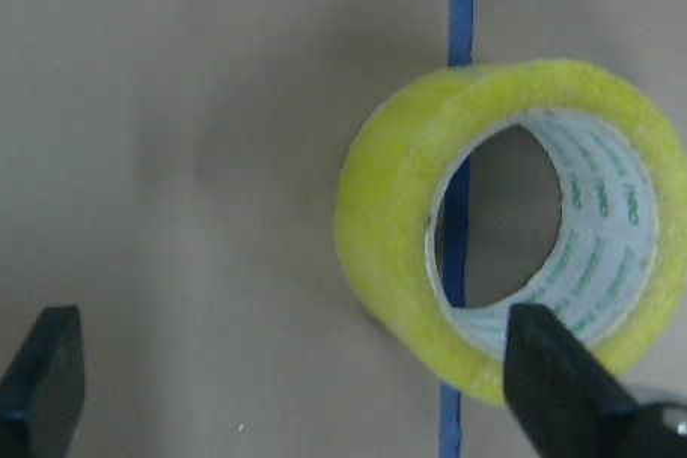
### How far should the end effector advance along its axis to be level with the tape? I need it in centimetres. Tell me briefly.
7.6 centimeters in the pointing direction.

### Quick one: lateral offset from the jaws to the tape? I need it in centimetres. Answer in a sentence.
My estimate is 11.1 centimeters to the right.

